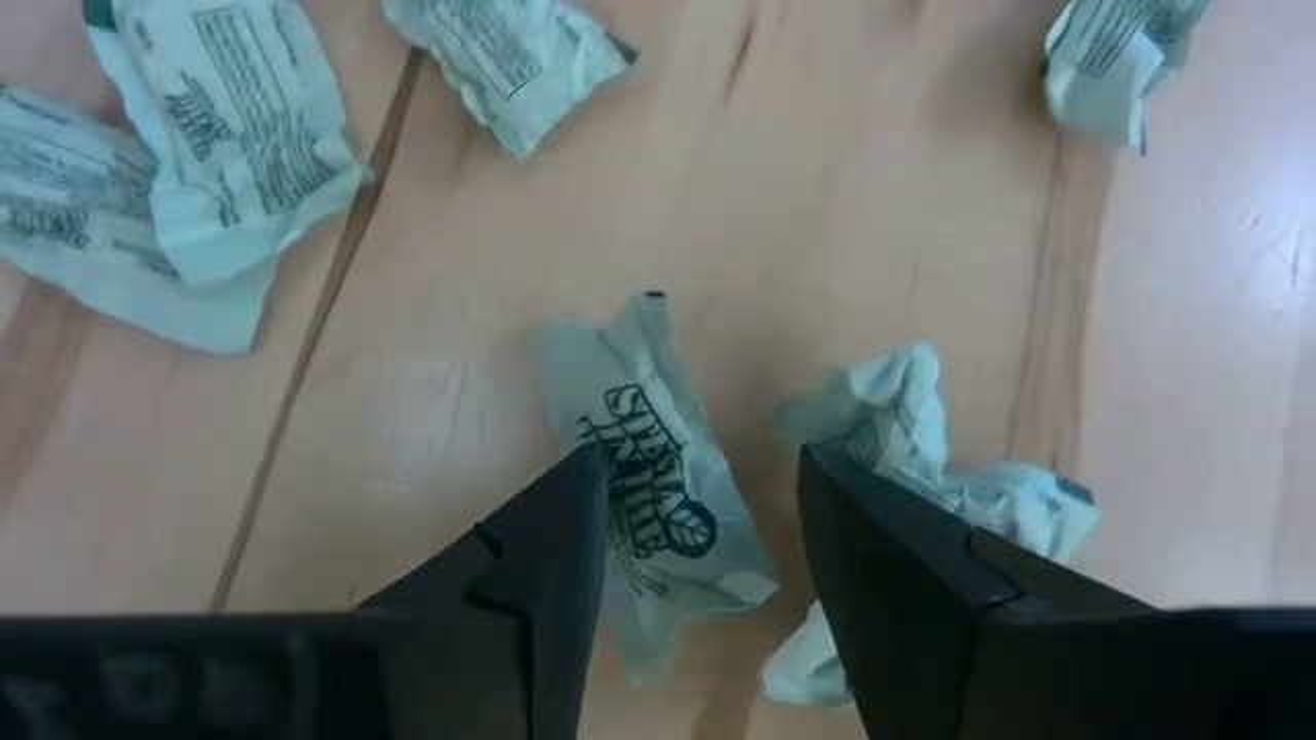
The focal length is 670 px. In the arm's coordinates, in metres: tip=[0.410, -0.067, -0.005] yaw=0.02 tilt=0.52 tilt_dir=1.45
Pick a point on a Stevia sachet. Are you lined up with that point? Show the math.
Stevia sachet: at (654, 504)
Going straight down, the gripper lands at: (716, 480)
Error right in the image ~ -0.011 m
Error up in the image ~ -0.004 m
Image right, in the arm's axes = (cos(yaw), sin(yaw)) = (cos(0.02), sin(0.02)) = (1.000, 0.020)
Image up, in the arm's axes = (-sin(yaw), cos(yaw)) = (-0.020, 1.000)
Move = error right * image right + error up * image up = -0.011 * (1.000, 0.020) + (-0.004) * (-0.020, 1.000) = (-0.011, -0.004) m
Goal = tip + move = (0.410, -0.067) + (-0.011, -0.004) = (0.399, -0.071) m
Distance to move = sqrt((-0.011)**2 + (-0.004)**2) = 0.012 m
Lined up (within 0.02 m)? 0.012 < 0.02, so yes
